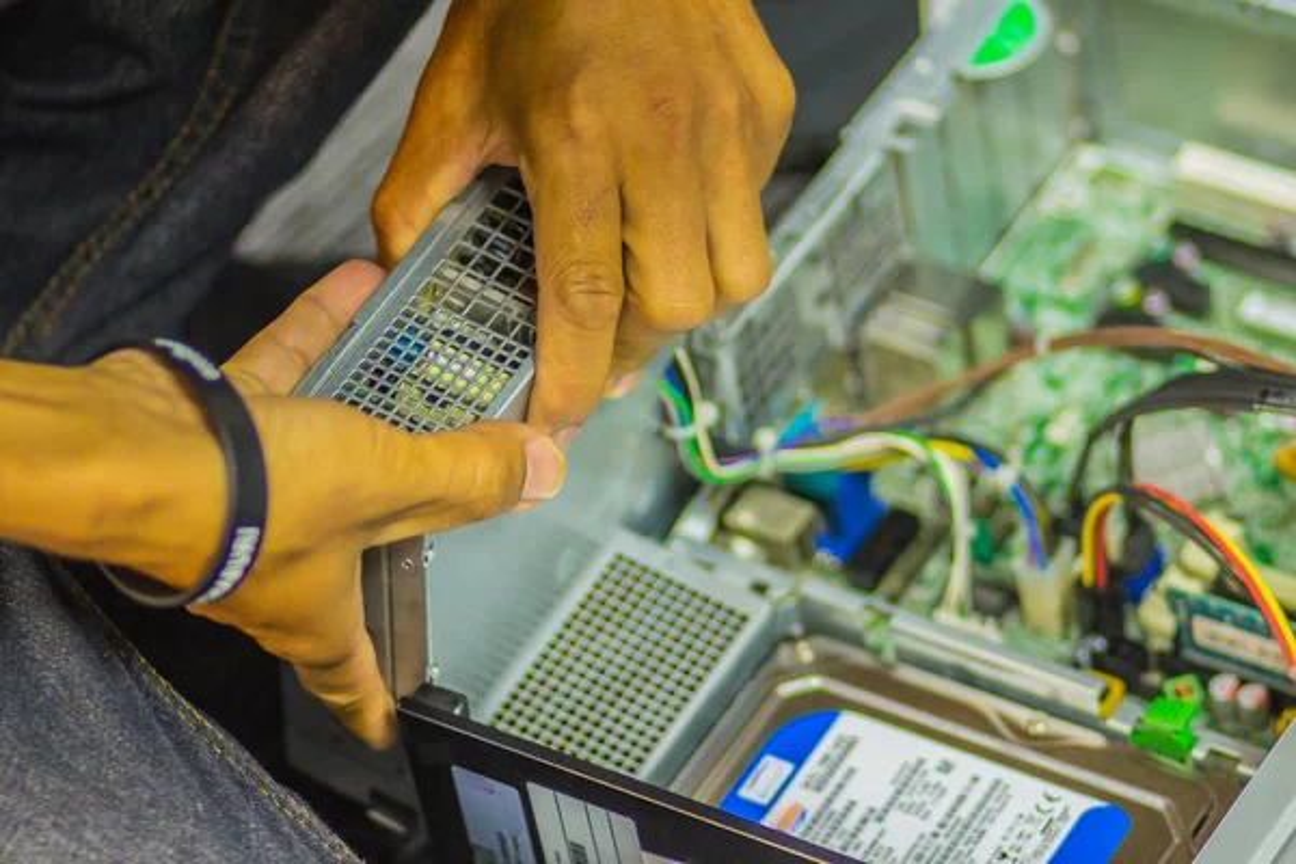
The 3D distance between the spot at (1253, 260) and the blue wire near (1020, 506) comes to 16 centimetres.
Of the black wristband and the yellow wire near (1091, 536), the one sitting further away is the yellow wire.
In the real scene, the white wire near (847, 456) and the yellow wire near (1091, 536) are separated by 8 centimetres, point to point.
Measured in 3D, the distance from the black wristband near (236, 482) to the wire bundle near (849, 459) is 24 centimetres.
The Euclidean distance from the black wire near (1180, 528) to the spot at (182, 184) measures 37 centimetres.
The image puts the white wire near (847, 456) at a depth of 82 centimetres.
